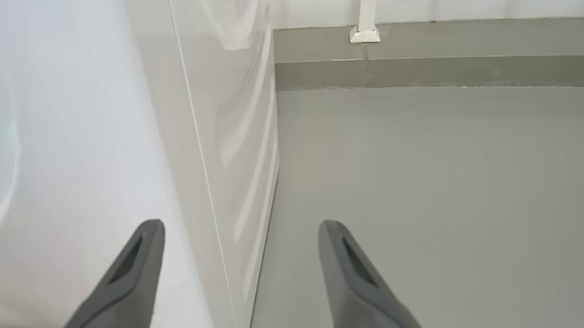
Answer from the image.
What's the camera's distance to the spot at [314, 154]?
0.720 metres

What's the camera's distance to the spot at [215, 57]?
0.263 metres

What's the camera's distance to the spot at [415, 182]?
0.664 metres

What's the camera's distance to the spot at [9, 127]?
0.200 metres

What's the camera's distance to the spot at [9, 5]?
0.142 metres

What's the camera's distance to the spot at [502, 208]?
0.613 metres

